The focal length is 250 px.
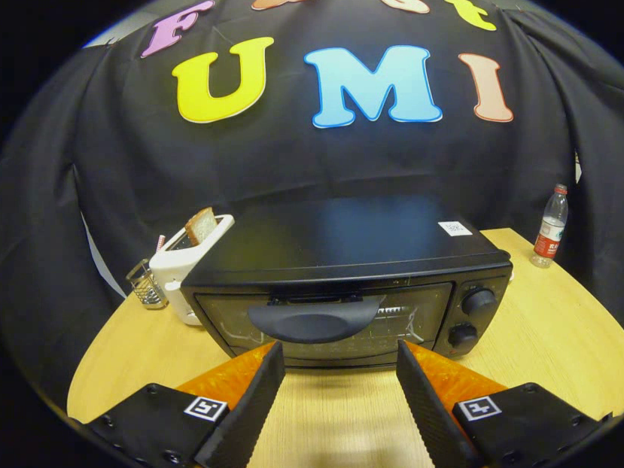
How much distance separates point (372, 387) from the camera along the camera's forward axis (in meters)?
0.24

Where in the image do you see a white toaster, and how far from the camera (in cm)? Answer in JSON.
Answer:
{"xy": [189, 262], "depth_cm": 31.2}

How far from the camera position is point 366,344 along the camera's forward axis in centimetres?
22.4

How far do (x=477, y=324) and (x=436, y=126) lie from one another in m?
0.64

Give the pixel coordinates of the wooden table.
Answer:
(558,333)

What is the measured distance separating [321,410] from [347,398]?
3.7 centimetres

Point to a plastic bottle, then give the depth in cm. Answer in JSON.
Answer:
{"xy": [551, 228], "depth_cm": 33.6}

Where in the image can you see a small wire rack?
(146, 283)

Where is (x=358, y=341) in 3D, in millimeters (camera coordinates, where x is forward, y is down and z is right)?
(222, 124, 44)

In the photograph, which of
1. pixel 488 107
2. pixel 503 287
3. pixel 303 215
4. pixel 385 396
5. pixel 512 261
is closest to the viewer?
pixel 503 287

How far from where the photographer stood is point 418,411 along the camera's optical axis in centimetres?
7.8

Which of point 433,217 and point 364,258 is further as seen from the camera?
point 433,217

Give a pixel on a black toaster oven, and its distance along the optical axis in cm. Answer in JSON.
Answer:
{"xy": [346, 273], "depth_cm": 19.1}

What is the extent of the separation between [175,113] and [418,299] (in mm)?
836

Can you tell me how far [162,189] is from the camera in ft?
2.26

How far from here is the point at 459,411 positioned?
52 millimetres

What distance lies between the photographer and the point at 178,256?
1.078ft

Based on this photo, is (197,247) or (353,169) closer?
(197,247)

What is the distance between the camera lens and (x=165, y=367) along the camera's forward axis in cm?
29.1

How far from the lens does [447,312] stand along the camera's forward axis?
0.627 ft

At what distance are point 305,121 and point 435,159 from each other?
38.5cm

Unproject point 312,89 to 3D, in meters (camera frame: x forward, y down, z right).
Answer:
(0.572, -0.457, -0.015)
